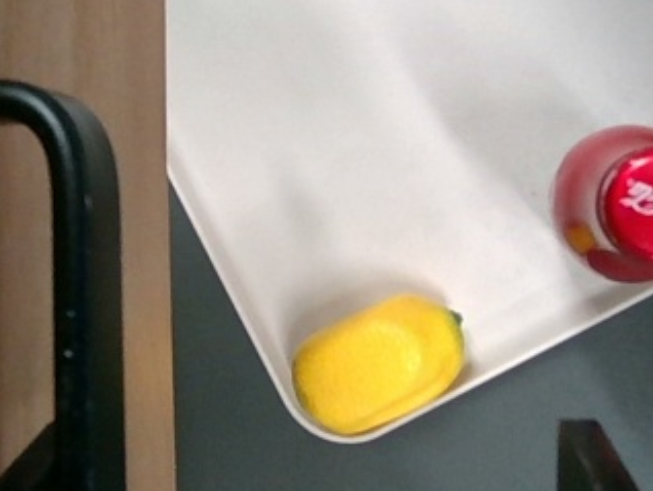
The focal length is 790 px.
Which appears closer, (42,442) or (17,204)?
(42,442)

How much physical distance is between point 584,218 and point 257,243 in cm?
21.5

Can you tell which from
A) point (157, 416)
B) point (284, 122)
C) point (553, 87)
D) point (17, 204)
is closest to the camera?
point (17, 204)

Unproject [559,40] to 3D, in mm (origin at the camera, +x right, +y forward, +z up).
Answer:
(112, 368, 99)

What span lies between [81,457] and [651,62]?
323 mm

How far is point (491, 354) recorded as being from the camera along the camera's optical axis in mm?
385

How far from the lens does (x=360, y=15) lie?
0.39 m

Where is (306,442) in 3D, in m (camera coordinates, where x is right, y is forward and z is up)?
(-0.009, 0.410, -0.098)

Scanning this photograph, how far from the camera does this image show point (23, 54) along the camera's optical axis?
0.17 meters

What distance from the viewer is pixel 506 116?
377 millimetres

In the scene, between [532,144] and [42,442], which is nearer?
[42,442]

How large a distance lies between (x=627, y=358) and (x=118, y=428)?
0.29m

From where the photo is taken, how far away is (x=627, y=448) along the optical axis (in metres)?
0.37

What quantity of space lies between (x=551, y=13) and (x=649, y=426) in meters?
0.20

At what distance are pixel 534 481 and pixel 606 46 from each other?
0.689 feet

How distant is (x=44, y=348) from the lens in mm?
174

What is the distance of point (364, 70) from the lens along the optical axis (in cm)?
39.2

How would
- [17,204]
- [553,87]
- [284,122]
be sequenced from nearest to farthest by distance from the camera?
1. [17,204]
2. [553,87]
3. [284,122]

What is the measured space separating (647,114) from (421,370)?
0.16 meters

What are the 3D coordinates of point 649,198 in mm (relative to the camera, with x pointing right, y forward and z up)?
(78, 186, 11)

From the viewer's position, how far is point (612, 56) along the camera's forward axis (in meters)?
0.36

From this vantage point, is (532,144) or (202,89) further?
(202,89)

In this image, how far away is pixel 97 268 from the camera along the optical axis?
131 mm
